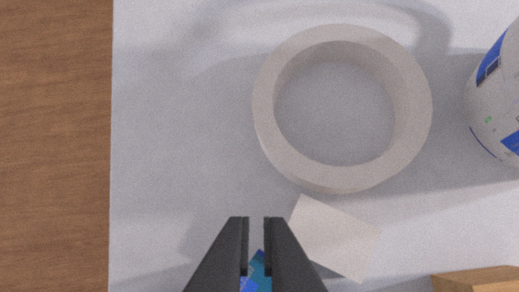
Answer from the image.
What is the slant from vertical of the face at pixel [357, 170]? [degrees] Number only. 90
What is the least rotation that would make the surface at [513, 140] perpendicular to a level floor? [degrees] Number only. 8
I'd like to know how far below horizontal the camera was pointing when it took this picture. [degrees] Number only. 74
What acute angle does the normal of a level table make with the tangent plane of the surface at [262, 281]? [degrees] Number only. 25
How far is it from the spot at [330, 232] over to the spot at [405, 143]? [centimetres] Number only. 6.3
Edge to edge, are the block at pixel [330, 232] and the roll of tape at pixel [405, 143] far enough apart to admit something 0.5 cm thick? Yes
